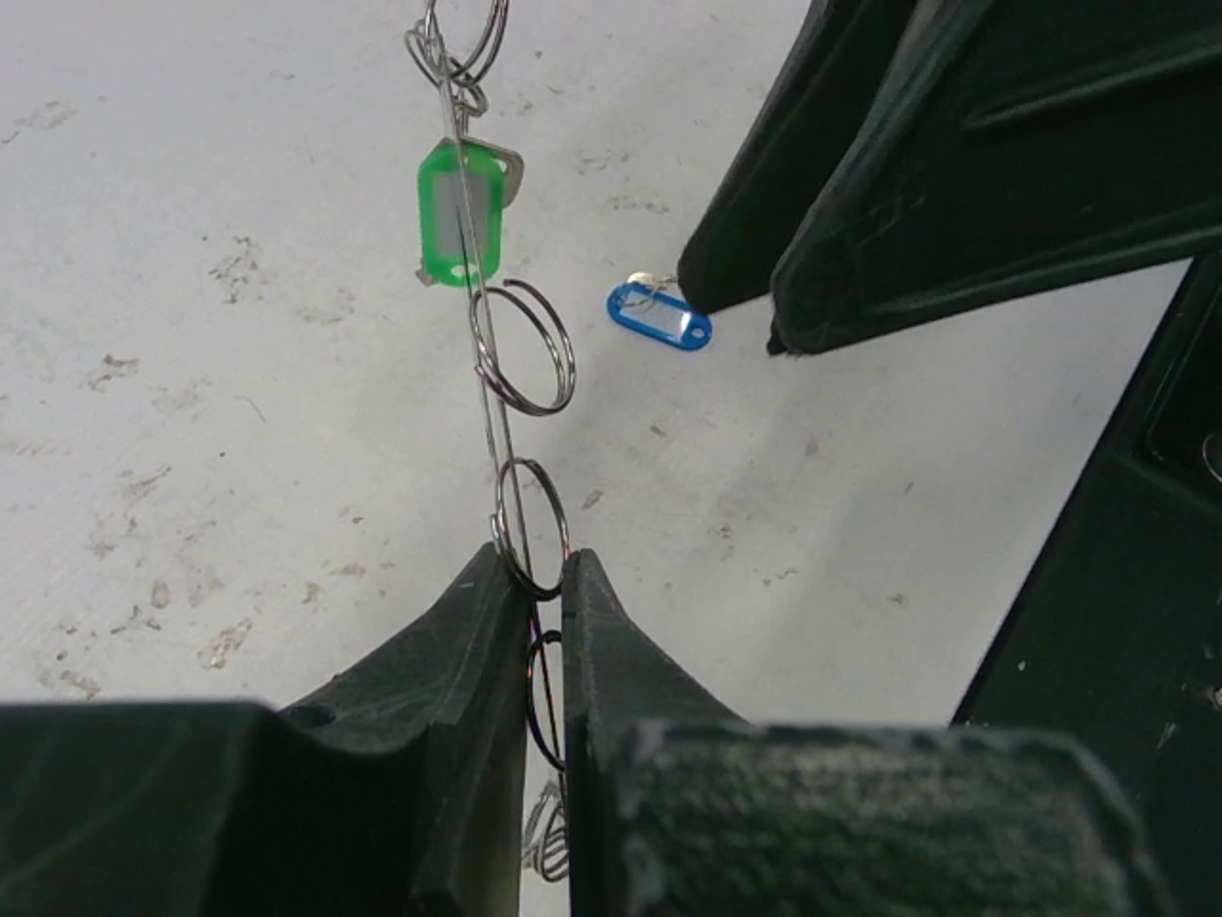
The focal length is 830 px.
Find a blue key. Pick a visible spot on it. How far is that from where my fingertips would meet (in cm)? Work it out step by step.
Where the fingertips would meet: pixel (543, 563), depth: about 14.9 cm
Blue key: pixel (659, 319), depth: about 37.2 cm
Forward = object depth - fingertip depth = 37.2 - 14.9 = 22.3 cm
Right of the fingertips: about 4.4 cm
Down from the fingertips: about -8.4 cm
Total distance = sqrt(forward^2 + right^2 + down^2) = sqrt(22.3^2 + 4.4^2 + (-8.4)^2) = 24.2 cm
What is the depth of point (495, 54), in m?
0.439
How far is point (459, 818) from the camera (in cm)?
6.5
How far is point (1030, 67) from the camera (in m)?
0.105
